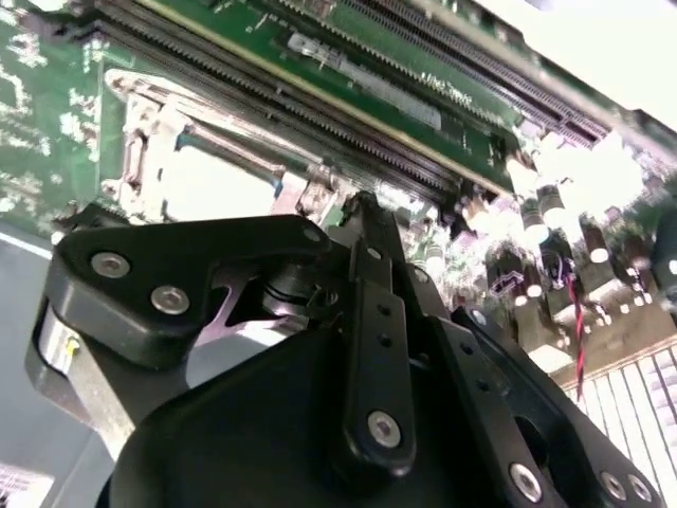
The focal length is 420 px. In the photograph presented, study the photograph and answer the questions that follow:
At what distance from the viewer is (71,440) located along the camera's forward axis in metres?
0.18

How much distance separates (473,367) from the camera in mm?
86

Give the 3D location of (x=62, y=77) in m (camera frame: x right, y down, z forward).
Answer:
(-0.101, -0.064, 0.152)

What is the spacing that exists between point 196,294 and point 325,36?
3.44 inches

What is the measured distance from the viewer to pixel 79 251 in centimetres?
7.2

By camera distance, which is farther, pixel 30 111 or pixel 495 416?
pixel 30 111

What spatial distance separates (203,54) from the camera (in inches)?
5.28

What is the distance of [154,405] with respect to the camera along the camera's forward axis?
66 millimetres

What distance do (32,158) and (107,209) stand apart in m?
0.04

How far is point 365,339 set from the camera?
0.261ft

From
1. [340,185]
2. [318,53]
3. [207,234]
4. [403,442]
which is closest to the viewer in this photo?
[403,442]

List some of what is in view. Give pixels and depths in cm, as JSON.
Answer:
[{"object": "pale cpu", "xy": [213, 185], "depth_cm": 16.8}]

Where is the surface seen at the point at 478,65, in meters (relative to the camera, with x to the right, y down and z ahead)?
(0.039, -0.052, 0.116)

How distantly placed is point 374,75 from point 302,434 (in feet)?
0.33

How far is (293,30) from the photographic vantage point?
11.7 centimetres

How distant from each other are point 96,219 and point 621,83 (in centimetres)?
20.4

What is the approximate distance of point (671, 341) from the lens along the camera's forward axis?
0.14 metres

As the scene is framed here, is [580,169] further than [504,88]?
Yes
